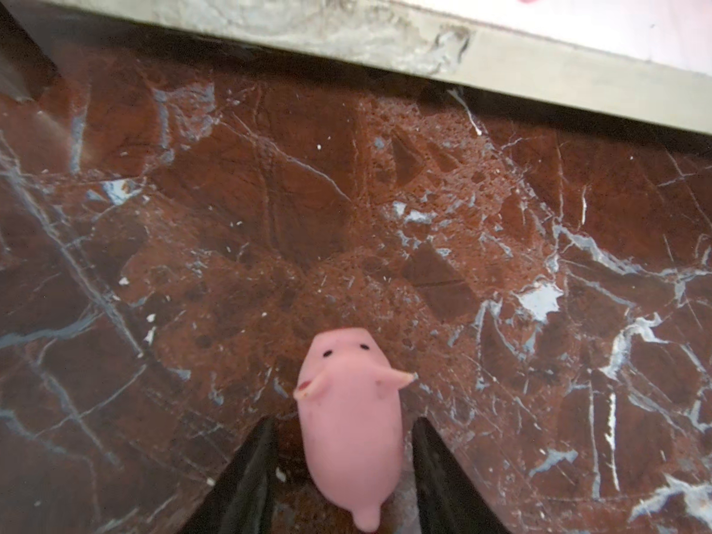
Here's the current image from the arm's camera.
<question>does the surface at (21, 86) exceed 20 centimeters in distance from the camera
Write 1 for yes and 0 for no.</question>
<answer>0</answer>
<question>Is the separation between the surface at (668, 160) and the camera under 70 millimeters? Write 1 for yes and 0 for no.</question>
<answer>0</answer>
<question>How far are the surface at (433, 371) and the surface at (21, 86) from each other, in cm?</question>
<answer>Straight line: 18.3 centimeters.</answer>
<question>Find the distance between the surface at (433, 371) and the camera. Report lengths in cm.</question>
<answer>I'd say 11.5 centimeters.</answer>
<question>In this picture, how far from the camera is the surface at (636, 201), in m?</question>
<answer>The surface at (636, 201) sits about 0.156 meters away.</answer>
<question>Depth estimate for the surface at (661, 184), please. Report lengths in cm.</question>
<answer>Somewhere near 16.2 centimeters.</answer>
